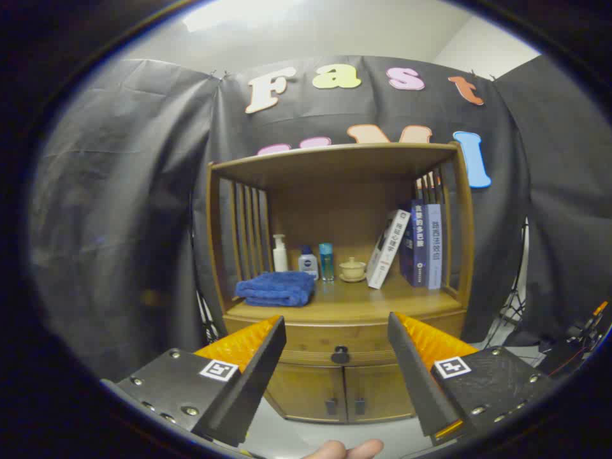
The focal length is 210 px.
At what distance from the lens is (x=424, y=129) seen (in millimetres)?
668

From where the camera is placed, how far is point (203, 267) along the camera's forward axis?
82.0 cm

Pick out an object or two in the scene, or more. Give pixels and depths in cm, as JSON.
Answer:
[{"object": "small lidded cup", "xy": [352, 269], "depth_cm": 60.3}, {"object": "wooden cabinet", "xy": [340, 299], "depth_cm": 49.9}, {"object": "folded blue towel", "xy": [276, 288], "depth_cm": 48.0}, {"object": "countertop", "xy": [372, 299], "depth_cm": 46.7}, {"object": "dark round knob", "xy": [340, 354], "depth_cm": 34.4}, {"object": "white pump bottle", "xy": [280, 253], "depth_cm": 68.1}]

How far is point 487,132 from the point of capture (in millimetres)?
590

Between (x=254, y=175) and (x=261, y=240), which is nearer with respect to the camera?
(x=254, y=175)

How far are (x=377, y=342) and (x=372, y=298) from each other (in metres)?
0.150

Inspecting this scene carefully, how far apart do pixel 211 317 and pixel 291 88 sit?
1303mm

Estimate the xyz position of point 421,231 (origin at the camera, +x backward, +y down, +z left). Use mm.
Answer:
(-482, 2, -297)

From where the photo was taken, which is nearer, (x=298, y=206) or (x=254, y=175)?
(x=254, y=175)

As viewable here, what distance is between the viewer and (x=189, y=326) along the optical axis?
720 millimetres

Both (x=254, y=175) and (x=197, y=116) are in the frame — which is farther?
(x=197, y=116)

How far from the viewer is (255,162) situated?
17.49 inches

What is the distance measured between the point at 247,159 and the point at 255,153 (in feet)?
1.520

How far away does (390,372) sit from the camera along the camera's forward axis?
0.327 m

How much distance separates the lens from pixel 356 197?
70.4 cm

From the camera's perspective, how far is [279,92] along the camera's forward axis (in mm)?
827

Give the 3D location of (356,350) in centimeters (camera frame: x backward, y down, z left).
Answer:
(-35.0, 28.3, -9.2)

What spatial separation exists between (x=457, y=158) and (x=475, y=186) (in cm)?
47.9
